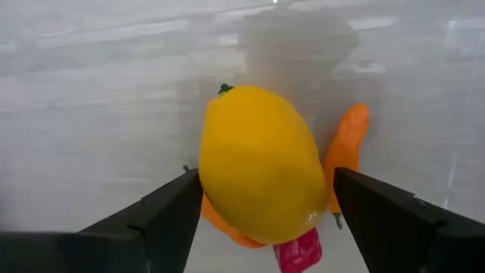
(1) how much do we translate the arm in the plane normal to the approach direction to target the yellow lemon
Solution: 0.4 centimetres left and 1.6 centimetres up, then it's aligned.
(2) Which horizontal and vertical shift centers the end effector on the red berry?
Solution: Slide 1.7 centimetres right and 3.8 centimetres down.
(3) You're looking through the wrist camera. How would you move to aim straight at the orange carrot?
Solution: 3.7 centimetres right and 1.0 centimetres up in the tool frame.
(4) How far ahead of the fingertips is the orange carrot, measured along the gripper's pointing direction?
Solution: 1.0 centimetres along the approach axis.
